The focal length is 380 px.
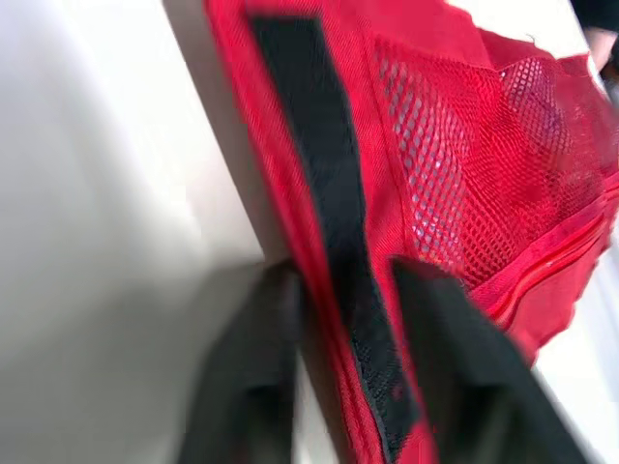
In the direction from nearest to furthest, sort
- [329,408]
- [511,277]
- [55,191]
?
[55,191]
[329,408]
[511,277]

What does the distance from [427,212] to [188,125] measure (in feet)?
0.257

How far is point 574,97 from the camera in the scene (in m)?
0.222

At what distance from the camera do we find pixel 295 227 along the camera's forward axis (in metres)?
0.088

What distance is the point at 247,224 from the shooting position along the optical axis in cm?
9.1

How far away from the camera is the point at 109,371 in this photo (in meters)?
0.070

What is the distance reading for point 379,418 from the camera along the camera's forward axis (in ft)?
0.313

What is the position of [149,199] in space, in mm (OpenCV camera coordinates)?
(-35, -7, 80)

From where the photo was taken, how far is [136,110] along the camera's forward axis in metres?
0.080

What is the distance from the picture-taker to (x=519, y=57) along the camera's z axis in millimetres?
185

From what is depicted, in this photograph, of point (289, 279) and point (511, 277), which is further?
point (511, 277)

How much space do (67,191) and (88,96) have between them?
0.020 meters

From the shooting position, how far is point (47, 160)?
69 mm

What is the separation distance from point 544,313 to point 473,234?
68mm

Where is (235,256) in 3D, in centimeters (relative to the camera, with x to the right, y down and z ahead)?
(-1.8, 0.5, 8.9)

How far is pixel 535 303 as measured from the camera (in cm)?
16.5

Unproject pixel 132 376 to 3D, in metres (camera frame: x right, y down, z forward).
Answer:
(-0.034, 0.027, 0.071)

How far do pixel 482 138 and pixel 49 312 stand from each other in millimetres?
155

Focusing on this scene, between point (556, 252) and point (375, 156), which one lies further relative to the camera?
point (556, 252)

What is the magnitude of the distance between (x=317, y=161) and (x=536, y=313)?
13.5 cm

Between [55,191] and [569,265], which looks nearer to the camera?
[55,191]

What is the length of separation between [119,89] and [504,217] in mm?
141

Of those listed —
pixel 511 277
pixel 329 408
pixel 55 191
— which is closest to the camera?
pixel 55 191
